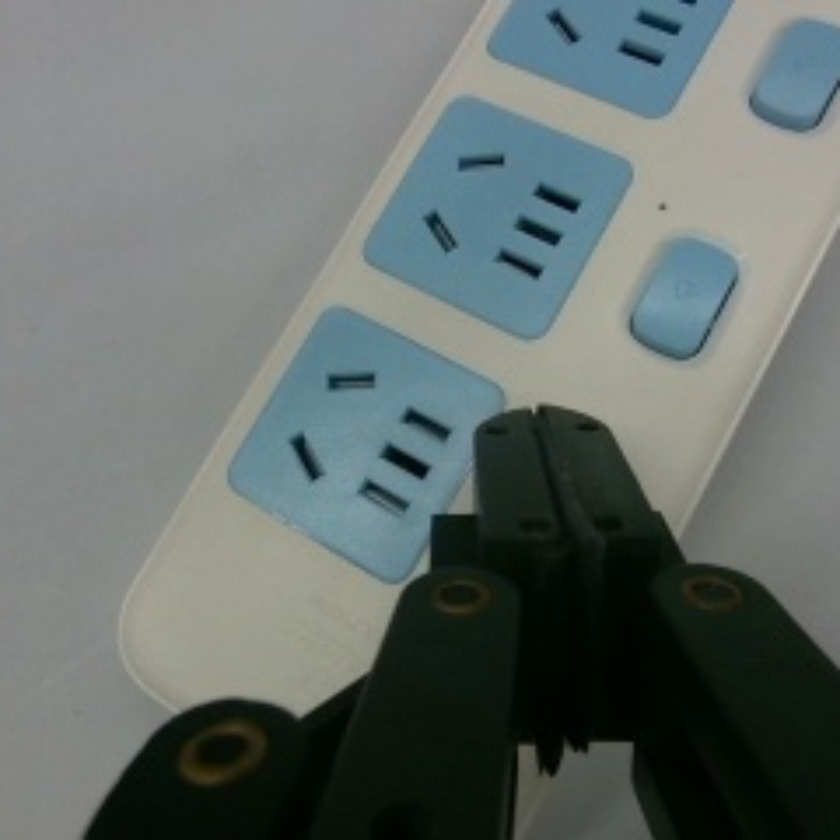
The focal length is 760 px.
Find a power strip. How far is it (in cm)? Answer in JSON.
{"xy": [572, 267], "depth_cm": 11.8}
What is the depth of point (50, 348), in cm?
16.4
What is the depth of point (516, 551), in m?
0.075
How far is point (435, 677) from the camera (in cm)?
6.0
